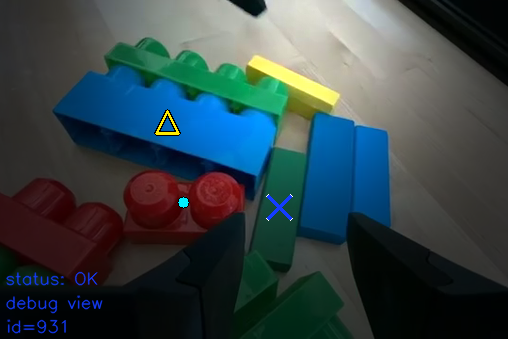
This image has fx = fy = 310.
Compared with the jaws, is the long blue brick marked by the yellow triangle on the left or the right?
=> left
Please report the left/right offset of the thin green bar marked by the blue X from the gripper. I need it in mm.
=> 5 millimetres to the left
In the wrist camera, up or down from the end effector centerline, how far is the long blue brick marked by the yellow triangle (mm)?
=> 19 millimetres up
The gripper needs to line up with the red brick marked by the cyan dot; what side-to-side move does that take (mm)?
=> 57 millimetres to the left
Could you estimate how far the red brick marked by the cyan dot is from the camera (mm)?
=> around 165 millimetres
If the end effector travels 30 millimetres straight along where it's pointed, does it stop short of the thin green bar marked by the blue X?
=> yes
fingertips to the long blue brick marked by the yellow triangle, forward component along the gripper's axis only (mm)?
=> around 84 millimetres
